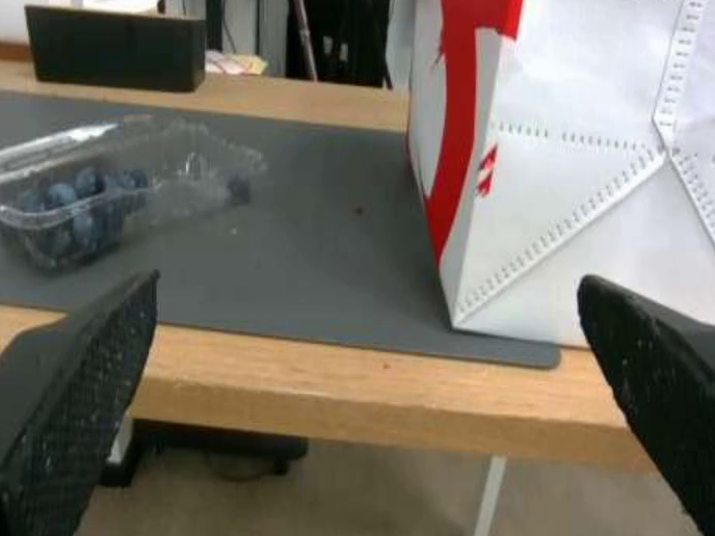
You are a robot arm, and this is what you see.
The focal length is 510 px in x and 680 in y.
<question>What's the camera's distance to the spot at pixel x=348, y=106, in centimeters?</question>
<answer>74.5</answer>
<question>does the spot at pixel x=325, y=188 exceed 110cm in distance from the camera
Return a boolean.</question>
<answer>False</answer>
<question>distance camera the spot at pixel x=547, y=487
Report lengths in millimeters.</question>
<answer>1339</answer>
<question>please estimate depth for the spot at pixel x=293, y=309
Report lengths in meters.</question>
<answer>0.313</answer>
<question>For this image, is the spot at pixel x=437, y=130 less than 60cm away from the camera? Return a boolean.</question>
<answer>True</answer>
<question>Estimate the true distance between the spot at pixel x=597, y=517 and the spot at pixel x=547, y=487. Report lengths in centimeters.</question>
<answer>12.1</answer>
